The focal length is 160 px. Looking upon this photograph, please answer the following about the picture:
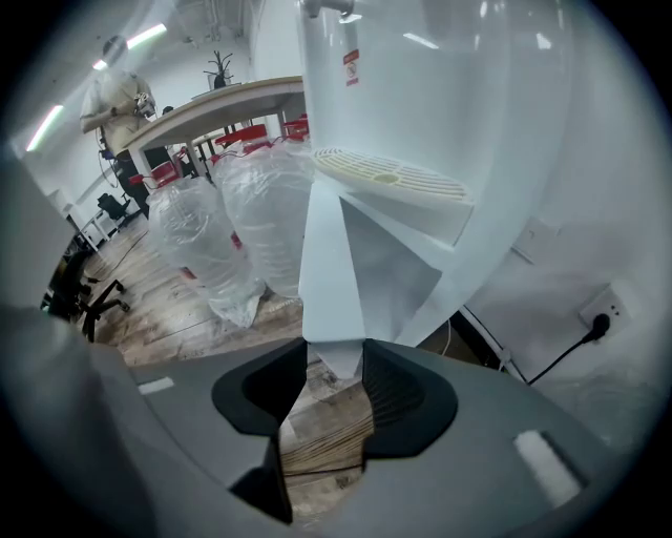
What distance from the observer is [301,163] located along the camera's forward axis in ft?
0.983

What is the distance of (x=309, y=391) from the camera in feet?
1.069

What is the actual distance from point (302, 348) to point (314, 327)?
0.57 inches

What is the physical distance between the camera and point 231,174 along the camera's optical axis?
10.82 inches

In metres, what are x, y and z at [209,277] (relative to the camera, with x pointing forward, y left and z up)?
(0.390, 0.384, -0.041)

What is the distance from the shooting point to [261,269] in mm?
439

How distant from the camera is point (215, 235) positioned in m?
0.357

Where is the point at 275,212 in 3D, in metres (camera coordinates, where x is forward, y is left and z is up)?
(0.332, 0.143, 0.115)

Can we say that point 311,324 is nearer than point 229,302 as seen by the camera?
Yes

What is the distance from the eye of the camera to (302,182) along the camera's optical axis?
1.038 ft

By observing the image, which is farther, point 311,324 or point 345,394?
point 345,394

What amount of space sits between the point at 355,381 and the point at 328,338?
35.1 centimetres

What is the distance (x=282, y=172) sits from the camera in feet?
0.966

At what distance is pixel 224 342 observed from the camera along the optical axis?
42.3 centimetres

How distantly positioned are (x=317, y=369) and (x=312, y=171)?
0.468 meters

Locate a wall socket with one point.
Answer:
(612, 306)

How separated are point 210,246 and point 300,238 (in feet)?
0.820

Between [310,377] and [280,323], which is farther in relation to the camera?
[280,323]
